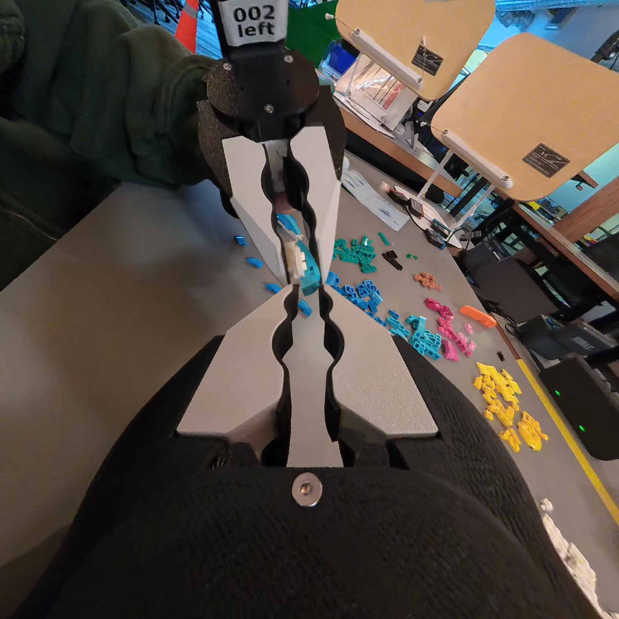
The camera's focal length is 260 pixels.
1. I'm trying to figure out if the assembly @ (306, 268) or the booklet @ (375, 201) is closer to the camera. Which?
Pretty sure it's the assembly.
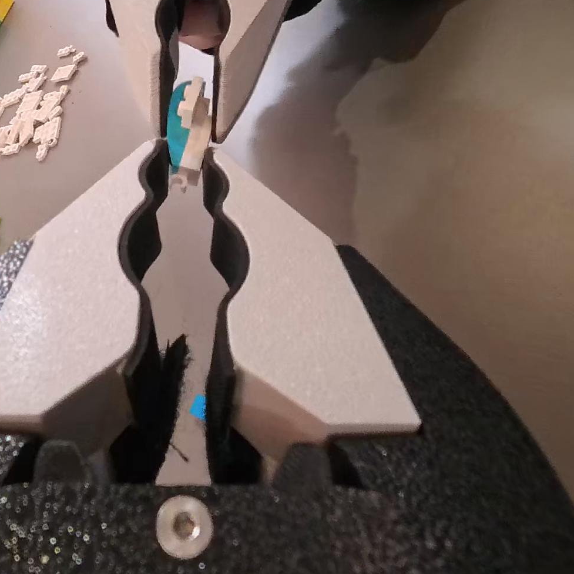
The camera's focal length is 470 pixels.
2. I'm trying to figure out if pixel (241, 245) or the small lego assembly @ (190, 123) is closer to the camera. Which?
Pretty sure it's pixel (241, 245).
